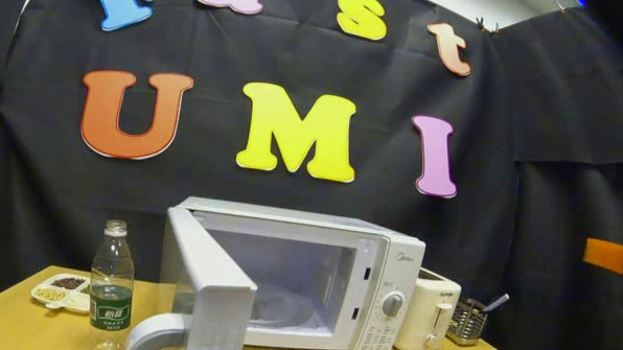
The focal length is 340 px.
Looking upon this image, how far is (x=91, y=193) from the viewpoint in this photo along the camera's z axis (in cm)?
70.2

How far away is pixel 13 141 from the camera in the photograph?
1.979 feet

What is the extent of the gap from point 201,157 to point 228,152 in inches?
2.96

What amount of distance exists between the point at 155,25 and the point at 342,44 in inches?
22.60

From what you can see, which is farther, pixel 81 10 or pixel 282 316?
pixel 81 10

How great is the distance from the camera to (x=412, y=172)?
1.011 m

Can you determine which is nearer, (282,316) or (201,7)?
(282,316)

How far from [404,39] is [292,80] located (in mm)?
514

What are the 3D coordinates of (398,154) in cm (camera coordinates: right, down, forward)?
(27.3, -8.0, 101.2)

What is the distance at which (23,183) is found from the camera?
623 mm

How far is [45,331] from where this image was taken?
1.056 feet

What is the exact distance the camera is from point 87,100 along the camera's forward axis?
729 millimetres

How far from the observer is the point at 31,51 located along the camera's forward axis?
2.112 feet

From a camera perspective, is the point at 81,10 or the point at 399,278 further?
the point at 81,10

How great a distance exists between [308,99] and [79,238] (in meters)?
0.776

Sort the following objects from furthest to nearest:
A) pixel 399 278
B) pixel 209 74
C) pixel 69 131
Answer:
pixel 209 74, pixel 69 131, pixel 399 278

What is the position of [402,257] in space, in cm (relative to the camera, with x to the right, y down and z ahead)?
(15.0, 13.4, 50.0)

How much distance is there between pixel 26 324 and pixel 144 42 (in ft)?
2.890

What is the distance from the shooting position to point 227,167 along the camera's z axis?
87.4 cm

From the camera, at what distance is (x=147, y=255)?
0.737 meters

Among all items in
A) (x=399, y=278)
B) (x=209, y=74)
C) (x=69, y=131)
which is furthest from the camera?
(x=209, y=74)

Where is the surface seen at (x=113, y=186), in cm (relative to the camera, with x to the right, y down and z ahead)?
(-49.1, 1.9, 73.3)

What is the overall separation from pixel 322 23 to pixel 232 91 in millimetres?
428
